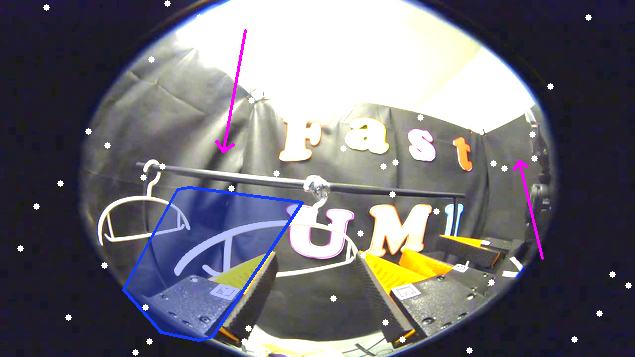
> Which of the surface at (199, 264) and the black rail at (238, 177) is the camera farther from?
the surface at (199, 264)
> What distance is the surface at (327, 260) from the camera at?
0.621 m
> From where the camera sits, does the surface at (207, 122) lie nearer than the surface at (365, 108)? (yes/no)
yes
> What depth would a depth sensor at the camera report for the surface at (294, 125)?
0.831 m
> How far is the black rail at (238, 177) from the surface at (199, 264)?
0.617 m
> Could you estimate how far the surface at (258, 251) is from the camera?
0.645 m
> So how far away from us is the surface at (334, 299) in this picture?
0.541 m
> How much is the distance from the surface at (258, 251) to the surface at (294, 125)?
0.764 m
